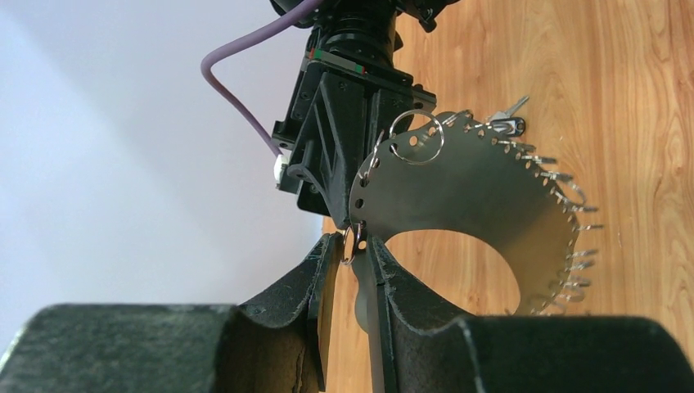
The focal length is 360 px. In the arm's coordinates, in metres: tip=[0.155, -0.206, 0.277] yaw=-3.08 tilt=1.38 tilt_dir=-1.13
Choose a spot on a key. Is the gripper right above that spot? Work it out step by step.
Key: at (504, 114)
Where the gripper would land: (652, 267)
Error right in the picture ≈ -0.112 m
Error up in the picture ≈ 0.182 m
Picture right, in the arm's axes = (cos(yaw), sin(yaw)) = (cos(-3.08), sin(-3.08)) = (-0.998, -0.062)
Picture up, in the arm's axes = (-sin(yaw), cos(yaw)) = (0.062, -0.998)
Move = error right * picture right + error up * picture up = -0.112 * (-0.998, -0.062) + 0.182 * (0.062, -0.998) = (0.123, -0.175) m
New position = tip + move = (0.155, -0.206) + (0.123, -0.175) = (0.278, -0.381) m
Distance to move = sqrt(0.123^2 + (-0.175)^2) = 0.214 m
Lined up (within 0.02 m)? 0.214 >= 0.02, so no
